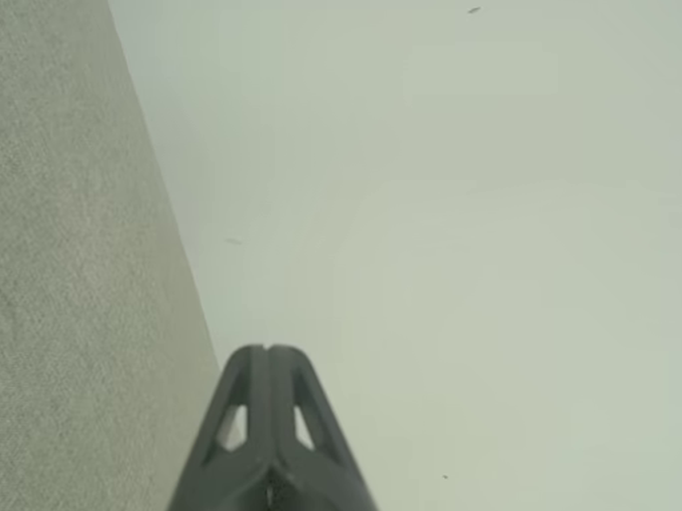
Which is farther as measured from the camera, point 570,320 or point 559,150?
point 570,320

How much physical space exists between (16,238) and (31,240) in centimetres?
1.1

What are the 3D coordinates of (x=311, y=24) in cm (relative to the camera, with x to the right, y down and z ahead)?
(-2.3, -17.2, 51.4)

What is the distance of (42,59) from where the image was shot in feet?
0.913

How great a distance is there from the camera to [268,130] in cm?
53.8

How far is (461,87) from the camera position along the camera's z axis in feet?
1.729

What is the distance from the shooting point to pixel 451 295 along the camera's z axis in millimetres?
591

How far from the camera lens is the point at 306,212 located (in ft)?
1.840

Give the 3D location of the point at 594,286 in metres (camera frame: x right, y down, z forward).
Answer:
(0.216, 0.028, 0.591)

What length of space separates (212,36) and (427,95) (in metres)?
0.171

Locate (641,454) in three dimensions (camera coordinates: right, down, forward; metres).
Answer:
(0.298, 0.199, 0.666)

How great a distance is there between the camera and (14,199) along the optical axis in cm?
23.2

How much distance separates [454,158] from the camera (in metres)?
0.545

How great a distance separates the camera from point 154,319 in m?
0.382

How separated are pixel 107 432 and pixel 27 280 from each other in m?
0.089

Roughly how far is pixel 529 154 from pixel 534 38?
8.4cm

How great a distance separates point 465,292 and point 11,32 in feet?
1.411

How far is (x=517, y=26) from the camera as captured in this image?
51.4 centimetres

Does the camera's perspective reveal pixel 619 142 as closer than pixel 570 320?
Yes

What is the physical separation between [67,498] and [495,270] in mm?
430
